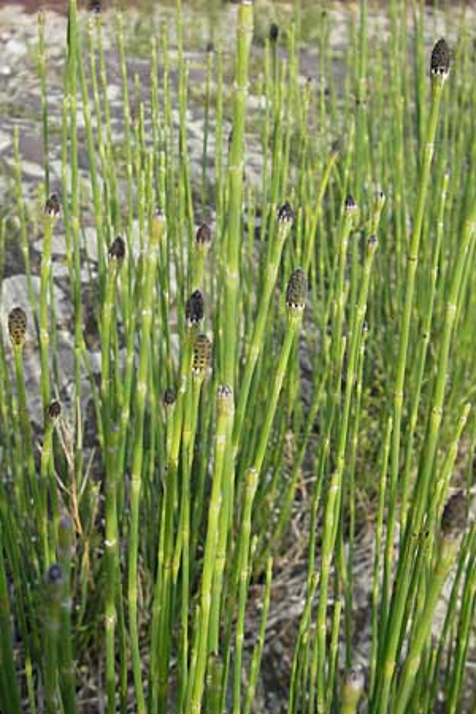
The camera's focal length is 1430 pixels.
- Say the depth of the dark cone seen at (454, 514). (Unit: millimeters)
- ~357 millimeters
